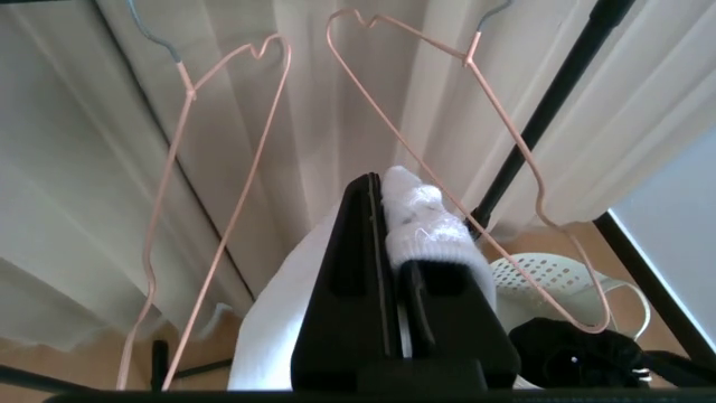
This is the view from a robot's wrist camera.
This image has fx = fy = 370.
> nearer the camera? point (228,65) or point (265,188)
Point (228,65).
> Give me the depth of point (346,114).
702 mm.
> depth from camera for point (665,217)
1277 mm.
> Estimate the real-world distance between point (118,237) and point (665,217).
1675 mm.
